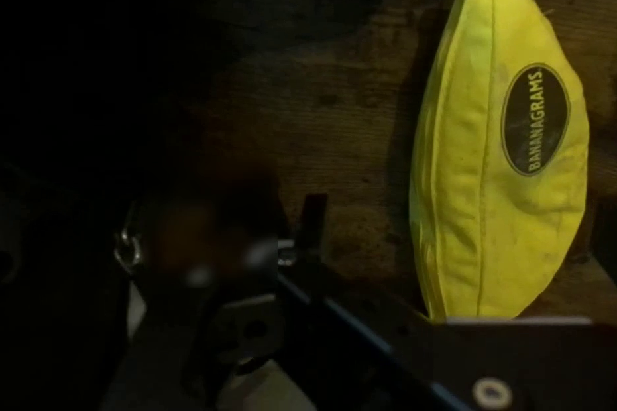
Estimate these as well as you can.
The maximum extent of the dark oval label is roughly 2 inches.
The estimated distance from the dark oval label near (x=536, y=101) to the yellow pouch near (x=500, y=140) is 1 inch.
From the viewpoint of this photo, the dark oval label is 8 inches away.
